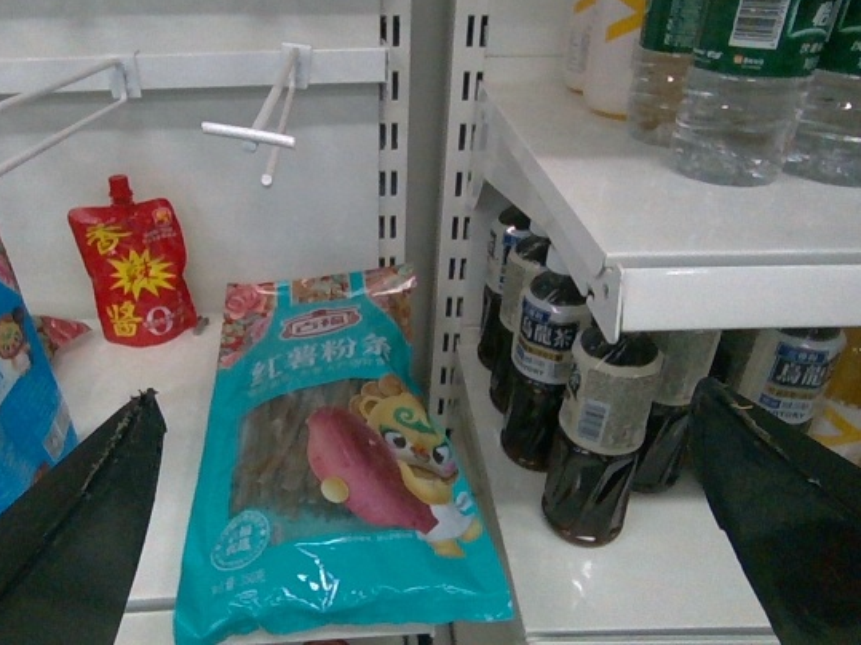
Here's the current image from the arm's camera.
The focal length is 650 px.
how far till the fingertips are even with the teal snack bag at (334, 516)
About 20.0 cm, forward only.
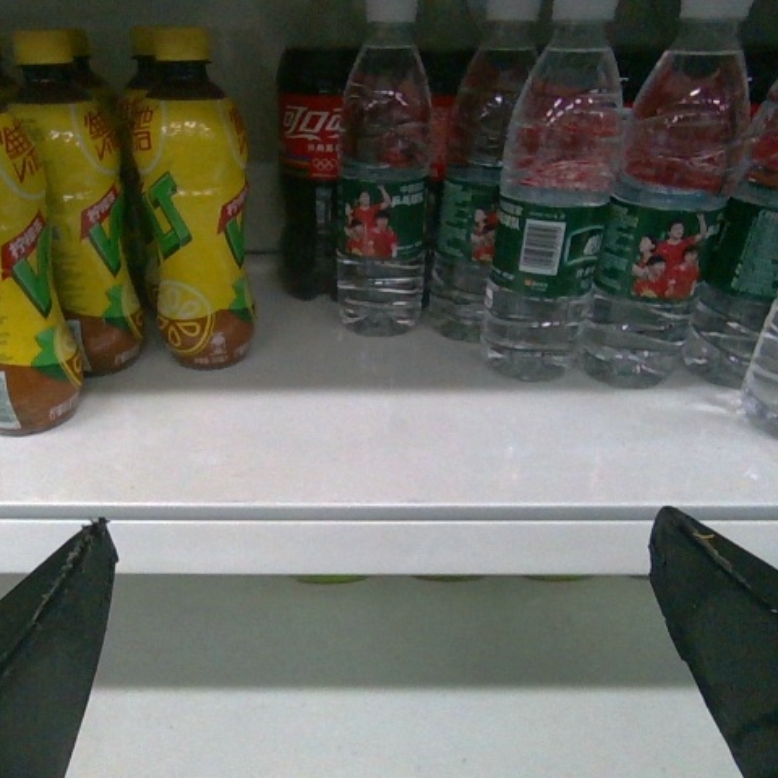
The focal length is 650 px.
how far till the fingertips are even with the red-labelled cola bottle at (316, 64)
About 43.6 cm, forward only.
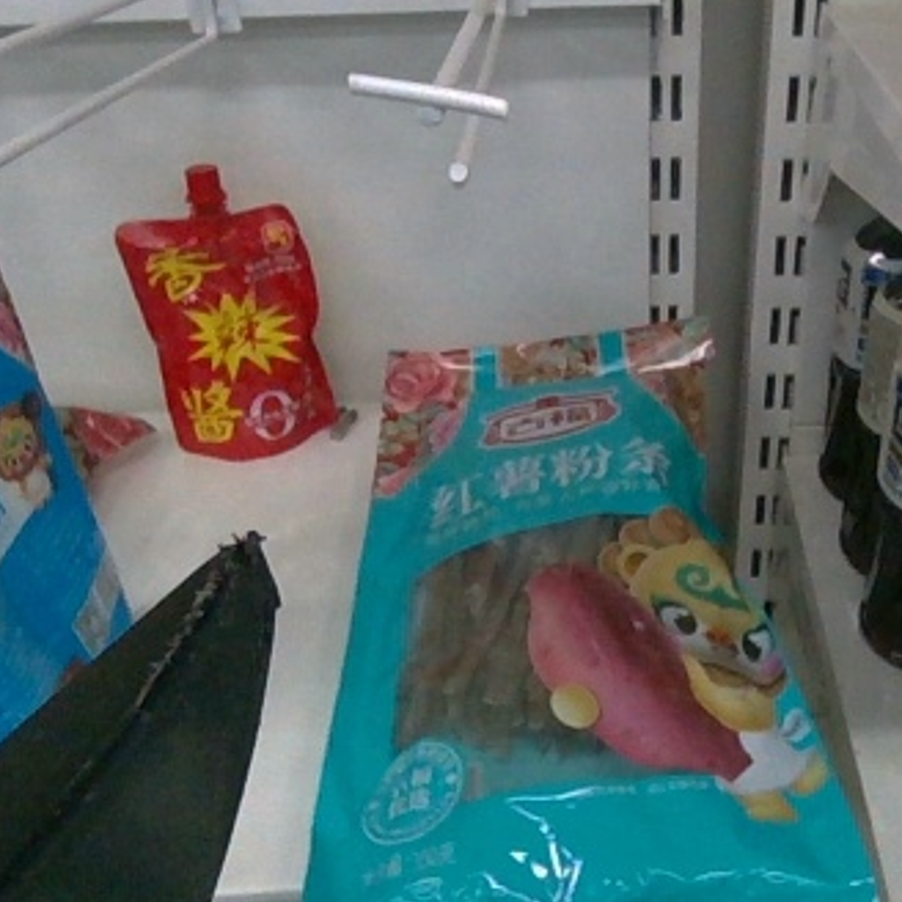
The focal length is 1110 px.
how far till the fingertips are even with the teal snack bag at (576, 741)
About 20.5 cm, forward only.
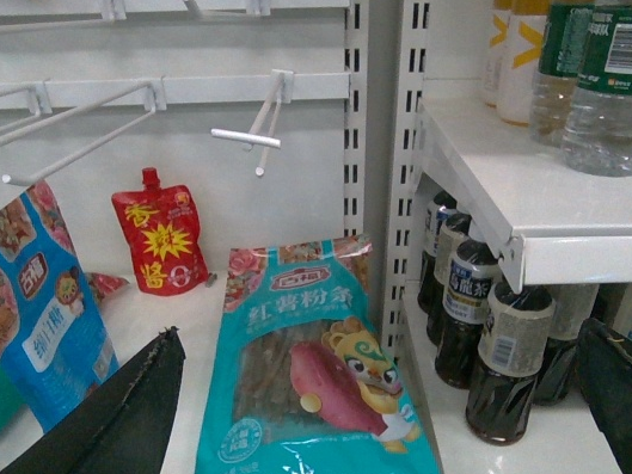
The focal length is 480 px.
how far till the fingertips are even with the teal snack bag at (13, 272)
About 22.8 cm, forward only.
